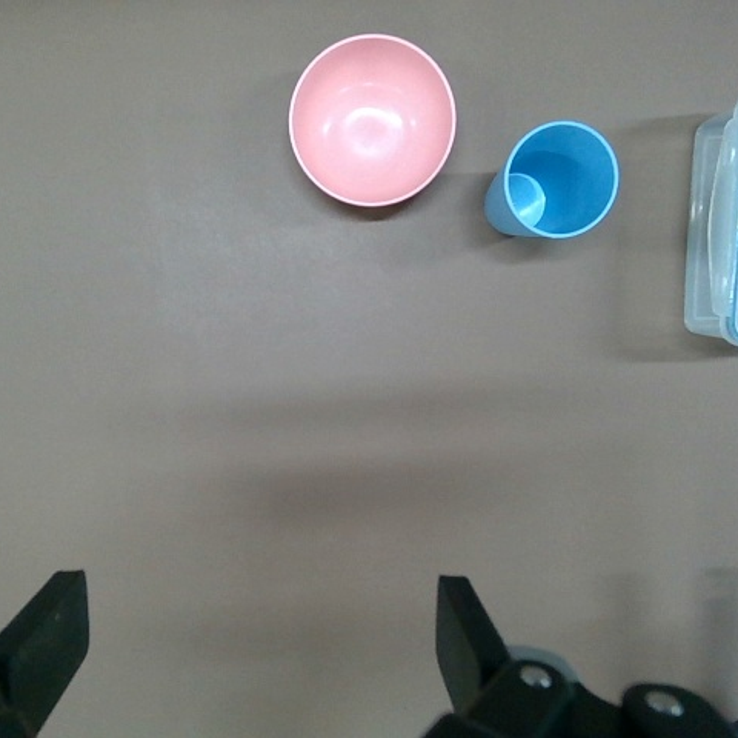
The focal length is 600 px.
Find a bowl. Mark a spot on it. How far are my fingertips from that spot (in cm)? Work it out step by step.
Where the fingertips would meet: pixel (267, 588), depth ≈ 16.4 cm
Bowl: pixel (372, 108), depth ≈ 51.8 cm
Forward = object depth - fingertip depth = 51.8 - 16.4 = 35.4 cm
Right of the fingertips ≈ 6.9 cm
Down from the fingertips ≈ -29.0 cm
Distance = √(forward² + right² + down²) = √(35.4² + 6.9² + (-29.0)²) = 46.3 cm
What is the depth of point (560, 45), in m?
0.522
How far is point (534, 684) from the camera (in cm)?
10.1
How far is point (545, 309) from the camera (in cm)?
54.8
